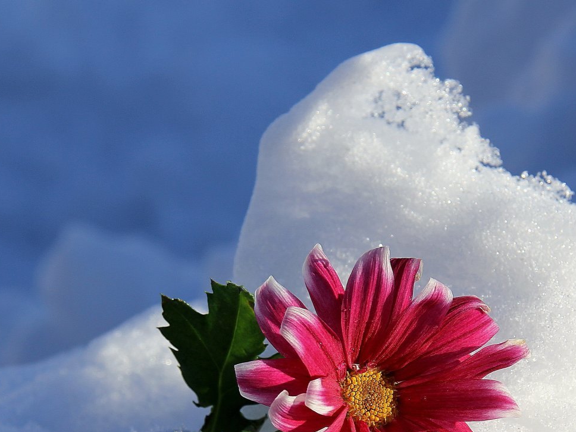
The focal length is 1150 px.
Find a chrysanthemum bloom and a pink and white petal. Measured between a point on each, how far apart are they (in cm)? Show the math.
Chrysanthemum bloom: at (384, 392), depth ≈ 29.7 cm
Pink and white petal: at (464, 365), depth ≈ 29.5 cm
Offset across the image ≈ 2.2 cm
Depth offset = 29.7 - 29.5 = 0.2 cm
Distance = sqrt(offset across the image^2 + depth offset^2) = sqrt(2.2^2 + 0.2^2) = 2.2 cm
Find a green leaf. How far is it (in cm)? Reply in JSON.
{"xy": [216, 352], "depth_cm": 32.0}
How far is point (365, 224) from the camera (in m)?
0.367
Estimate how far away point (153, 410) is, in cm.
43.0
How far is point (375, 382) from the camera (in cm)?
29.6
